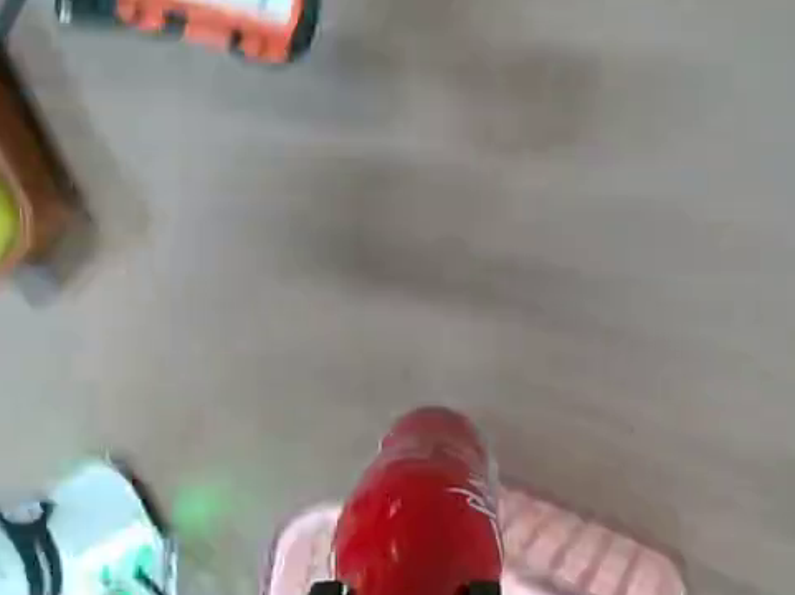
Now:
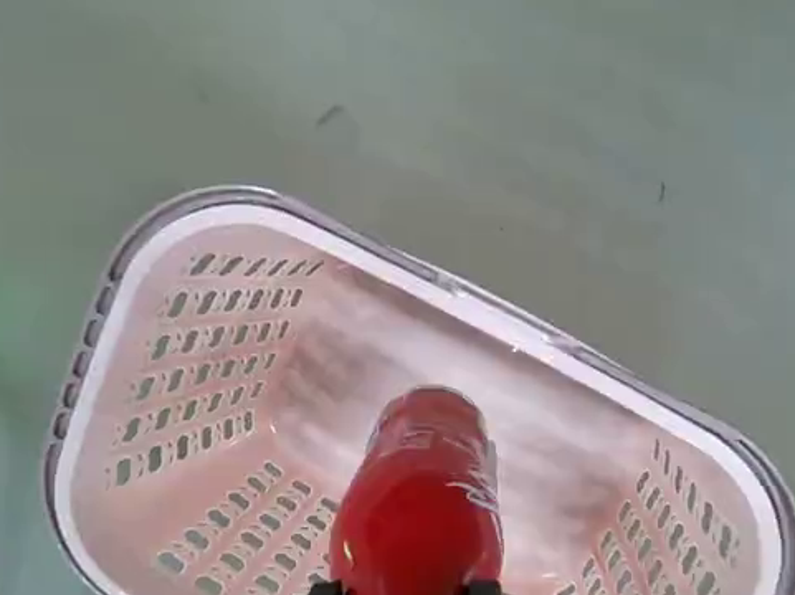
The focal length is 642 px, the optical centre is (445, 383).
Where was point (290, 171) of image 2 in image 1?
[390, 409]
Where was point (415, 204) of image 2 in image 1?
[473, 423]
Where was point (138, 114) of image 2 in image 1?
[295, 384]
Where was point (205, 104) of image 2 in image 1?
[332, 373]
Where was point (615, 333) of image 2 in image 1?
[637, 502]
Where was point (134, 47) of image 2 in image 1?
[287, 344]
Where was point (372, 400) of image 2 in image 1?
hidden
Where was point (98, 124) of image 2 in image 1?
[274, 392]
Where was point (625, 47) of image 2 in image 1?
[592, 300]
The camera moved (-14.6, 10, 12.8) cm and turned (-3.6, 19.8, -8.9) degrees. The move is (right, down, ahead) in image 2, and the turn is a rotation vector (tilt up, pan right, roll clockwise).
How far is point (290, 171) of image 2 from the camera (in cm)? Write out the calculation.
Same point in image 1: (390, 409)
Lens distortion: small
Corrected for the turn = (390, 409) rotated by (3.6, -19.8, 8.9) degrees = (150, 341)
Shift in y = 341 - 171 = 170 px
Pixels from centre = 341 - 383 = -42 px
Depth = (focal length * move down - pixels from centre * move ahead) / shift = (642 * 10 - (-42) * 12.8) / 170 = (6420 - (-537.6)) / 170 = 6957.6 / 170 = 40.9 cm
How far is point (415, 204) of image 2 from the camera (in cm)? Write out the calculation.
Same point in image 1: (473, 423)
Lens distortion: small
Corrected for the turn = (473, 423) rotated by (3.6, -19.8, 8.9) degrees = (242, 369)
Shift in x = 242 - 415 = -173 px
Pixels from centre = 242 - 445 = -203 px
Depth = (focal length * move right - pixels from centre * move ahead) / shift = (642 * (-14.6) - (-203) * 12.8) / (-173) = (-9373.2 - (-2598.4)) / (-173) = -6774.8 / (-173) = 39.2 cm
